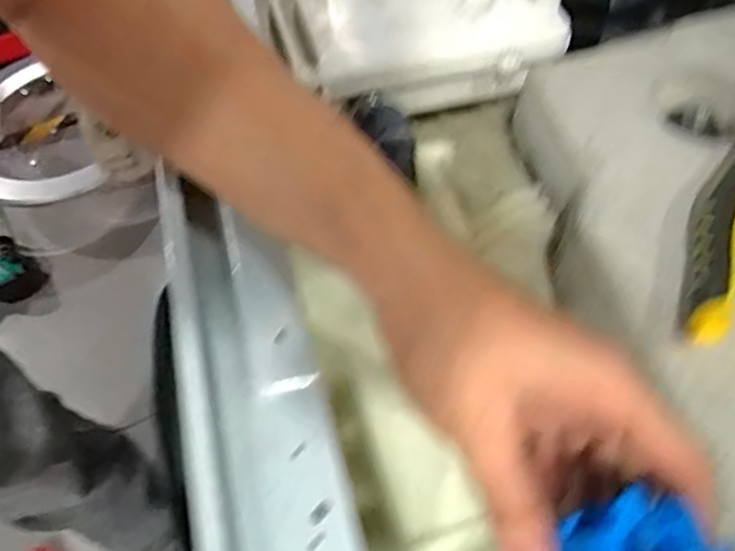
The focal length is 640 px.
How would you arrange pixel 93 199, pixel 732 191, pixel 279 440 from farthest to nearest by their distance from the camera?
pixel 93 199
pixel 732 191
pixel 279 440

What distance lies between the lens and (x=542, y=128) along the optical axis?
0.337m

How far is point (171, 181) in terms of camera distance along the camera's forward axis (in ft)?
0.962

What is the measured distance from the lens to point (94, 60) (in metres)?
0.278

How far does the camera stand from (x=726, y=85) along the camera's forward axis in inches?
12.75

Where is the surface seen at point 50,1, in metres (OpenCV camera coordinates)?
(-0.138, -0.120, 0.280)

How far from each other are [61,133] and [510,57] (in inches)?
50.90

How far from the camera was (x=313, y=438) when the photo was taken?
0.239 m

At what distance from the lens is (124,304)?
128.0 cm

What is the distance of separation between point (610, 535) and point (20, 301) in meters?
1.256

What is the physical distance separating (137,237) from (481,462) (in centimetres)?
121.5

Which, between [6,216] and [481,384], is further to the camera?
[6,216]

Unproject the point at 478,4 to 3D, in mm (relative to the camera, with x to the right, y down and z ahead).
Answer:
(73, -179, 409)

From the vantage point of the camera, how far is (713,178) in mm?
281

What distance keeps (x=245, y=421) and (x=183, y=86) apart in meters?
0.138

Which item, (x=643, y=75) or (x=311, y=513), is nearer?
(x=311, y=513)

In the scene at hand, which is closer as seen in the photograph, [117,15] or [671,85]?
[117,15]

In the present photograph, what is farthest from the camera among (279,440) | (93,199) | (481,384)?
(93,199)

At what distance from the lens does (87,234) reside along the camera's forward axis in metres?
1.316

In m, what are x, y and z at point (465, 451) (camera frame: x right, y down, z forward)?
(0.033, 0.059, 0.217)

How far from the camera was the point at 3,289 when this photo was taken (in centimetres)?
122.2

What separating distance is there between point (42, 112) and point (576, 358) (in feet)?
4.949
